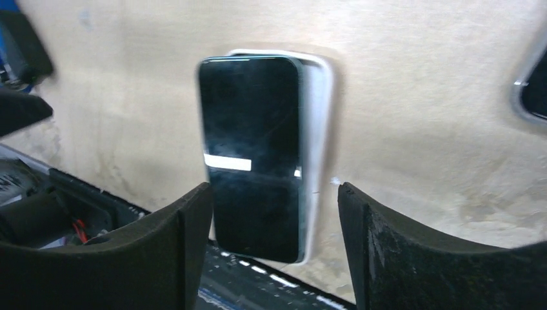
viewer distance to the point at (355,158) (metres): 0.174
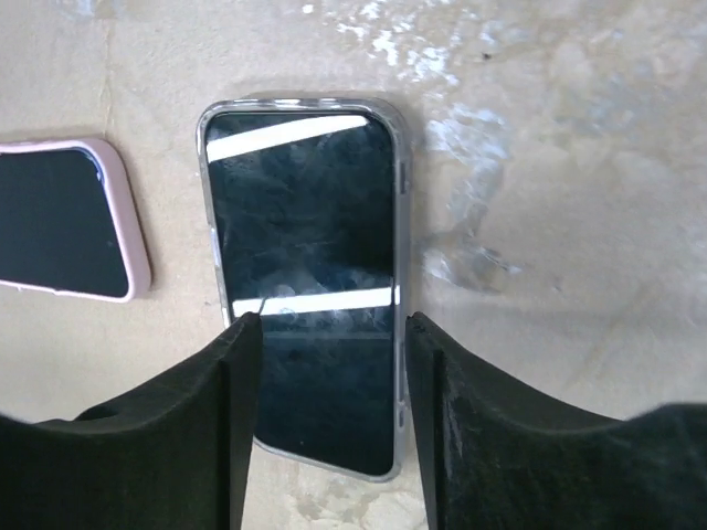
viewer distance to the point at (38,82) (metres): 0.206
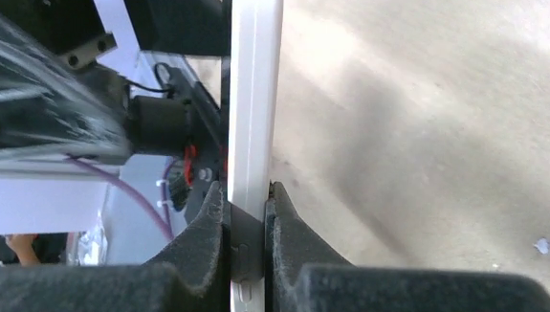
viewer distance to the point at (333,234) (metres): 0.262
